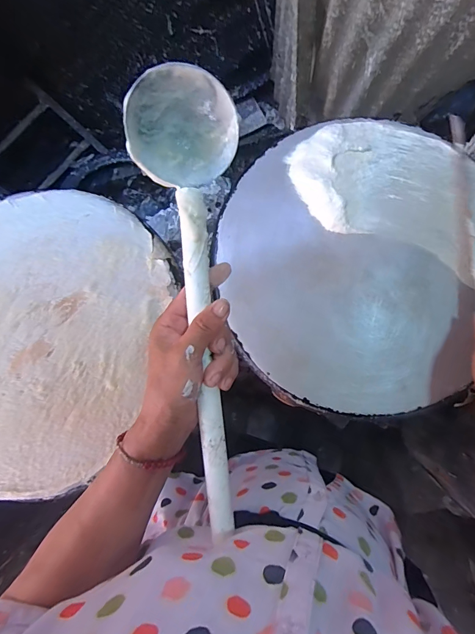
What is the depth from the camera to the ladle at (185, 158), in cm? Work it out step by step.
Edge pixels: (173, 61), (227, 533)
Actual size across the line of sight ≈ 39.5 cm
Apparent size = √((227 − 173)² + (533 − 61)²) = 475 px
Focal length ≈ 360 px
Depth = focal length × actual size / apparent size = 360 × 39.5 / 475 = 29.9 cm
